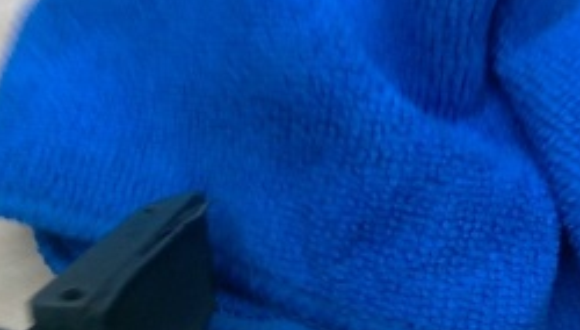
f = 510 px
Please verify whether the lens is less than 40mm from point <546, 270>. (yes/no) No.
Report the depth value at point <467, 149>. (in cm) 8.7cm.
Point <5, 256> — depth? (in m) 0.132m.
